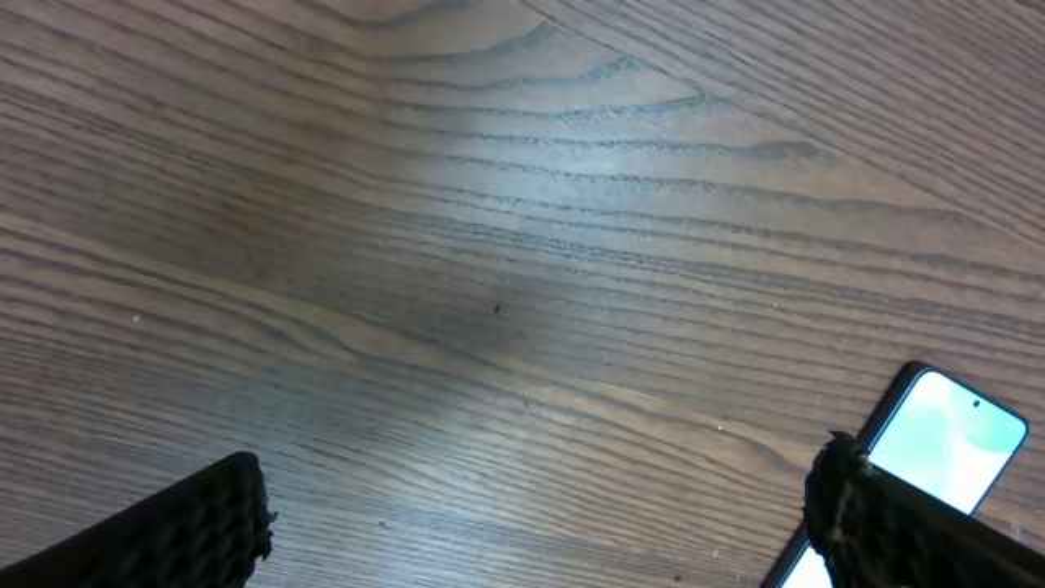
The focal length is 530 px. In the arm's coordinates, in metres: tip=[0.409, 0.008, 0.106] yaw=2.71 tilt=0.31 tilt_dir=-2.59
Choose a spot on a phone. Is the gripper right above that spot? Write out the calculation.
Phone: at (941, 435)
Where the gripper would land: (471, 324)
Offset right in the picture ≈ 0.216 m
Offset up in the picture ≈ -0.057 m
Picture right, in the arm's axes = (cos(yaw), sin(yaw)) = (cos(2.71), sin(2.71)) = (-0.908, 0.418)
Picture up, in the arm's axes = (-sin(yaw), cos(yaw)) = (-0.418, -0.908)
Move = offset right * picture right + offset up * picture up = 0.216 * (-0.908, 0.418) + (-0.057) * (-0.418, -0.908) = (-0.172, 0.142) m
New position = tip + move = (0.409, 0.008) + (-0.172, 0.142) = (0.237, 0.150) m
Length of the move = sqrt((-0.172)^2 + 0.142^2) = 0.223 m
Lined up (within 0.02 m)? 0.223 >= 0.02, so no
